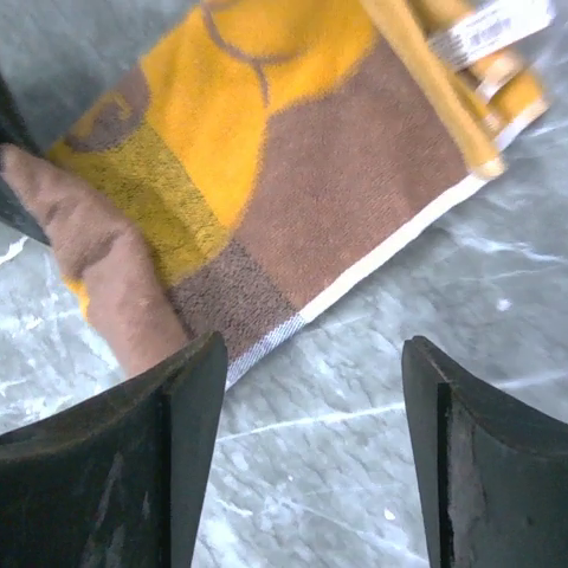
Input: The towel at [263, 148] is to the right of the end effector, true? Format: JSON
Output: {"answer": false}
Input: Robot, how far forward along the gripper's axis is the towel at [263, 148] from your fingertips (metres)? Format: JSON
Output: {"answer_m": 0.097}
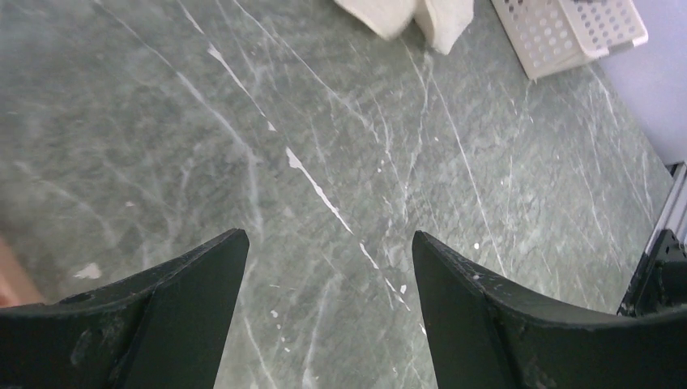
Input: The towel at [442, 15] is to the right of the end effector, true? Format: JSON
Output: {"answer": true}
Input: Robot, how far forward along the gripper's axis is the towel at [442, 15] from your fingertips (metres)? Format: JSON
Output: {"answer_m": 0.347}
